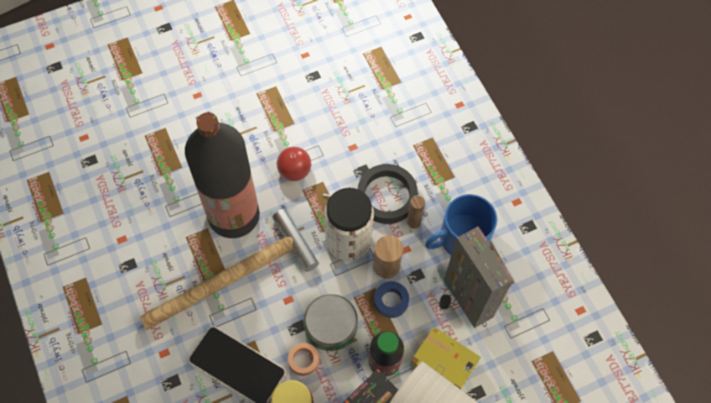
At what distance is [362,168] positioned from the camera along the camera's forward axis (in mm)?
1488

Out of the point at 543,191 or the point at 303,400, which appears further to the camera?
the point at 543,191

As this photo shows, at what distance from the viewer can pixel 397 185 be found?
1475 mm

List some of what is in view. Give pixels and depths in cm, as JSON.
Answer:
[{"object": "jar", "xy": [349, 223], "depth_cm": 129.8}]

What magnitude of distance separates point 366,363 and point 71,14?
861mm

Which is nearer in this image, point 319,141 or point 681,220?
point 319,141

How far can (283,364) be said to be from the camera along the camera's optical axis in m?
1.343

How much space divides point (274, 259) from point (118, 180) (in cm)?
31.1

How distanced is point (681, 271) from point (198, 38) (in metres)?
1.513

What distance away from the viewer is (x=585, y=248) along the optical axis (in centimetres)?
240.5

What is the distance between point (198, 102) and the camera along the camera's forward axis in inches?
60.56

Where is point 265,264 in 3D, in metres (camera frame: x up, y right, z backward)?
(-0.101, -0.146, -1.396)

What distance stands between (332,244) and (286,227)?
8.9 cm

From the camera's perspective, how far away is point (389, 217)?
4.670ft

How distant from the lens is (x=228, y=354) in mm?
1340

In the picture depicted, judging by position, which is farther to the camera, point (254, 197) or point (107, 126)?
point (107, 126)

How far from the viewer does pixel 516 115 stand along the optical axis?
2.583 meters

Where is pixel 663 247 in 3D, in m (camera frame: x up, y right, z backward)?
(-0.128, 0.864, -2.411)
